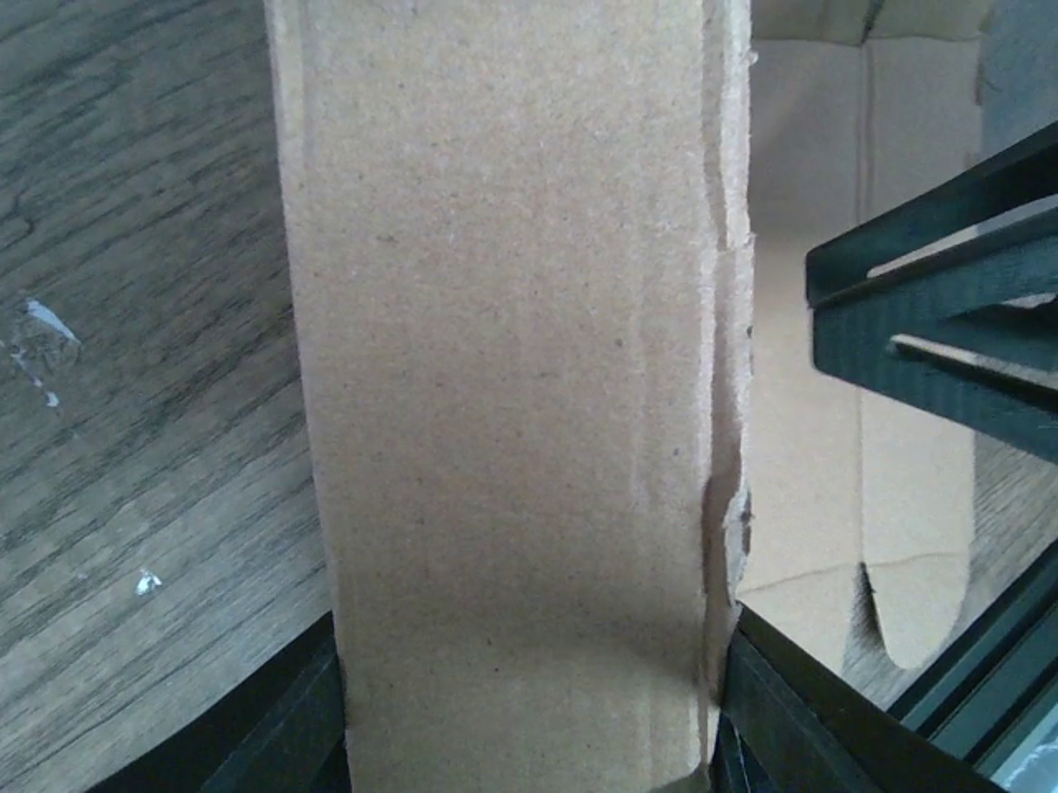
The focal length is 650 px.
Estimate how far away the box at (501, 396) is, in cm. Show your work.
Real size ≈ 4.6 cm
Edges: (306, 396), (746, 396)
Apparent size = 746 - 306 = 440 px
Distance from the camera = focal length * real size / apparent size = 650 * 4.6 / 440 = 6.8 cm
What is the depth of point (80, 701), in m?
0.15
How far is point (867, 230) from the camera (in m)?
0.16
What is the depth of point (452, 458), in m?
0.07
